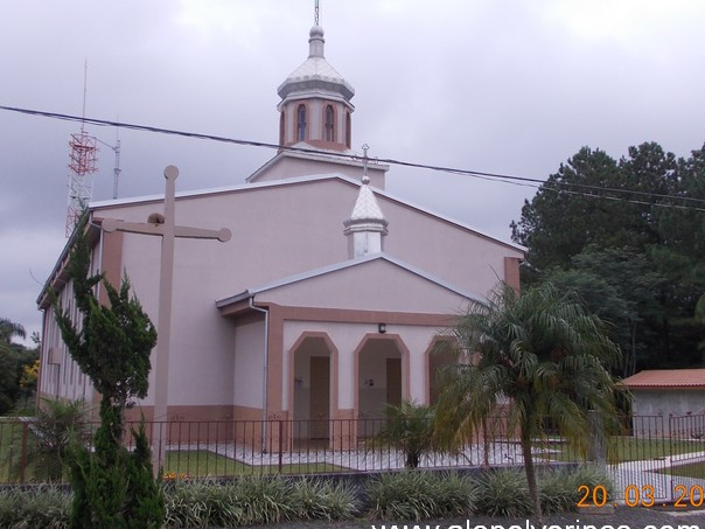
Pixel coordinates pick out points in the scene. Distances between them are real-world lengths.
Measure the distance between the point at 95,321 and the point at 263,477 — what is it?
372 centimetres

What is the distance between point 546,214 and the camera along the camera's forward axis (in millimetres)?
48610

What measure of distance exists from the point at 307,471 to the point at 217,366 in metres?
10.3

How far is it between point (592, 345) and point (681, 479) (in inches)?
259

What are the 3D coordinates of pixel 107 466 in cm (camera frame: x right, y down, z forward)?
(-254, 209, 825)

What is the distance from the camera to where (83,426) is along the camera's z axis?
11134 millimetres

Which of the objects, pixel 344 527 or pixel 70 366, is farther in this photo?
pixel 70 366

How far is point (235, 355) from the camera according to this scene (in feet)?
73.3

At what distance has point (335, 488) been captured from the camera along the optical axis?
11.0 m

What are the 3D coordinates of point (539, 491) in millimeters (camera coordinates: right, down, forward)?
(2689, 3251, 11588)

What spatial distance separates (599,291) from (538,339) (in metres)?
29.8

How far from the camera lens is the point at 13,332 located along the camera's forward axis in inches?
2739

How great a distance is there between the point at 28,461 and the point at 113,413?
325 centimetres

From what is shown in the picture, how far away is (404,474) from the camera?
37.5 feet

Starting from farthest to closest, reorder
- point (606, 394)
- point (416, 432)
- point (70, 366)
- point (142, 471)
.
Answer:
point (70, 366) → point (416, 432) → point (606, 394) → point (142, 471)

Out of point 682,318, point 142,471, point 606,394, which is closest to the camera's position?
point 142,471

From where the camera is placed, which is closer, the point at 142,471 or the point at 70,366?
the point at 142,471

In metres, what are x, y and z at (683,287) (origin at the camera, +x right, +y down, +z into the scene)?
(16.93, 1.18, 41.13)

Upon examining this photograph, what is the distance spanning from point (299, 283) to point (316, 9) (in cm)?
1674

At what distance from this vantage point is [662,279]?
133 ft

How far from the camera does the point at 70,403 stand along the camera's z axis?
447 inches

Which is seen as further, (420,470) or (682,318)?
(682,318)

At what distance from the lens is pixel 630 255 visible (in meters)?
42.9
